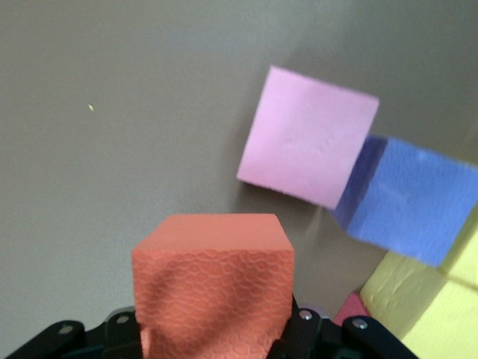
Question: If depth is the z coordinate along the optical axis, pointing away from the lens, is the depth of the yellow block @ (429, 310) higher than that of the orange block @ (213, 274)?
A: no
B: yes
Answer: B

Question: If this photo were flipped upside down, would the pink block @ (311, 126) appear below the orange block @ (213, 274)?
A: no
B: yes
Answer: B

Question: Which half of the photo would a careless crop have to discard to lose the yellow block @ (429, 310), left or right?
A: left
B: right
Answer: B

Question: In a left-to-right mirrored copy of this picture, which half holds the yellow block @ (429, 310): left or right?
A: right
B: left
Answer: B

Question: If you cropped inward from the right edge of this photo, which would be cut off first, the pink block @ (311, 126) or the orange block @ (213, 274)?
A: the orange block
B: the pink block
Answer: B

Question: From the camera's viewpoint, on which side of the orange block @ (213, 274) is the pink block @ (311, 126) located: left or right?
A: left
B: right
Answer: B

